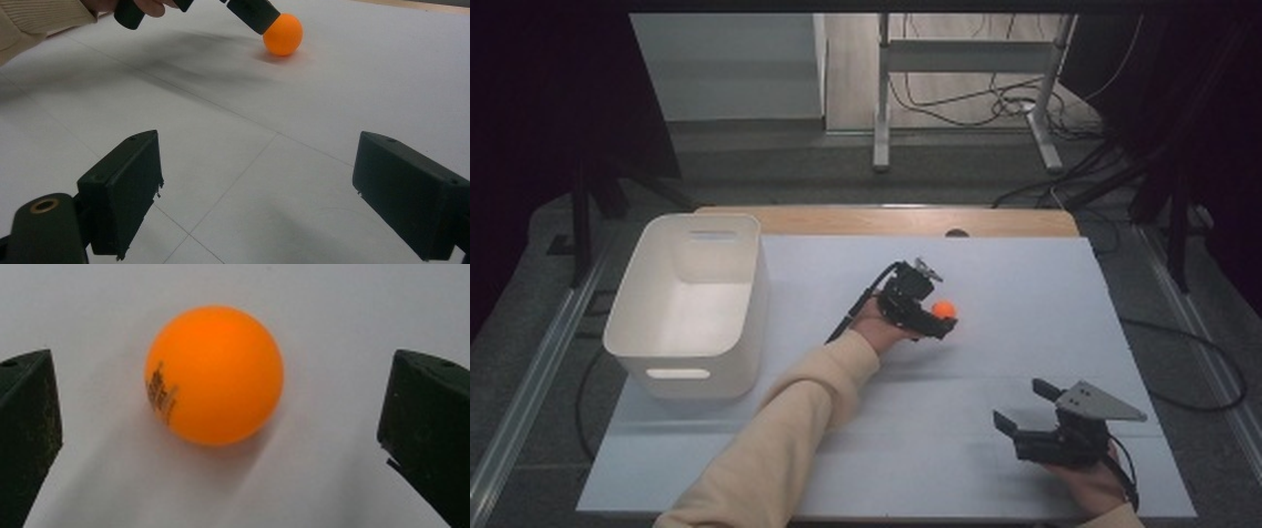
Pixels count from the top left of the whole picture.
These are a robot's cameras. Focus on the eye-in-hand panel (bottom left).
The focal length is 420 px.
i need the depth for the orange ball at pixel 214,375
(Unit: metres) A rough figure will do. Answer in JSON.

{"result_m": 0.10}

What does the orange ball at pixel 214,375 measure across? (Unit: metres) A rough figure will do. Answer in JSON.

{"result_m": 0.04}

